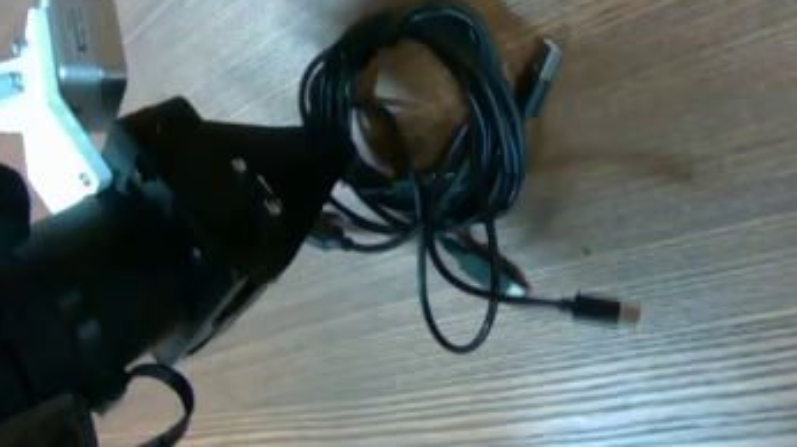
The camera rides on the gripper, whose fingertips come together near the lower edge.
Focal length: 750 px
gripper has to go right for the small plug at [590, 309]? Return JSON.
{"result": true}

Project the fingertip-to-small plug at [590, 309] vector onto the approach axis: how long is it in cm? Return JSON.
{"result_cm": 18.6}

